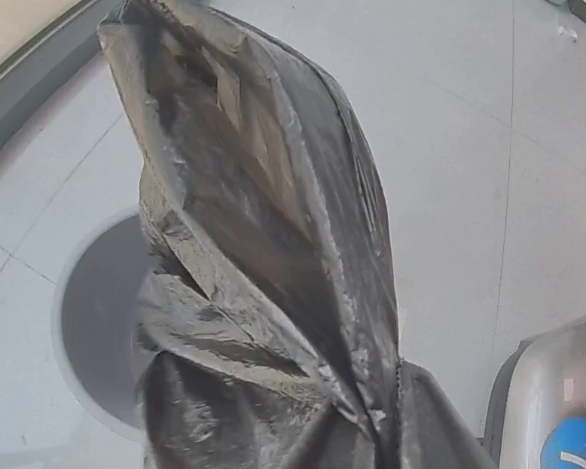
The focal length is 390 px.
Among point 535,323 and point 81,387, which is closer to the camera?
point 81,387

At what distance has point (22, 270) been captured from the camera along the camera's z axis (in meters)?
0.55

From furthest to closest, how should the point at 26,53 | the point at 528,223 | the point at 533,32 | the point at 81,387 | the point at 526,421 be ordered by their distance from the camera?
the point at 533,32
the point at 528,223
the point at 26,53
the point at 526,421
the point at 81,387

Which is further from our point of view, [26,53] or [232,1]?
[232,1]

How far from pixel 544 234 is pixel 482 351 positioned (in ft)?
1.18

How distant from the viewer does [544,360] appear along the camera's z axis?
1.422ft

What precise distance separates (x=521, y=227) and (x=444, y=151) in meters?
0.25

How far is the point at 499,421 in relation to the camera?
1.392 ft

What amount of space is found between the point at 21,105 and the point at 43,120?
5.0cm

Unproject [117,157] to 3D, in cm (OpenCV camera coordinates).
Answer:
(-30.0, -12.0, 64.6)

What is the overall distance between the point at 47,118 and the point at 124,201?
22.2 cm

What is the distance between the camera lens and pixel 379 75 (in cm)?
87.3

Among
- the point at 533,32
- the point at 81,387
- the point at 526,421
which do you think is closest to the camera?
the point at 81,387

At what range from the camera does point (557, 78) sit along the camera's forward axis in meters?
1.12

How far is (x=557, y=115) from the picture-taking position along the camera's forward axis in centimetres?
102.0

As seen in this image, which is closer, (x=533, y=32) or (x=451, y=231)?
(x=451, y=231)

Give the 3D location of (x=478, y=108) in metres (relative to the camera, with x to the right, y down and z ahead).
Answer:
(0.489, -0.329, 0.921)

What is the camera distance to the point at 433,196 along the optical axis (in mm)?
774

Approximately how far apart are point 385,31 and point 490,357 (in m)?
0.85

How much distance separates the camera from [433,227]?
744 millimetres

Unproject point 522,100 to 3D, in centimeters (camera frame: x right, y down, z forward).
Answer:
(68.5, -39.2, 99.6)

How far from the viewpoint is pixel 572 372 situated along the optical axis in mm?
415

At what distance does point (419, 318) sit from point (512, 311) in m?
0.22
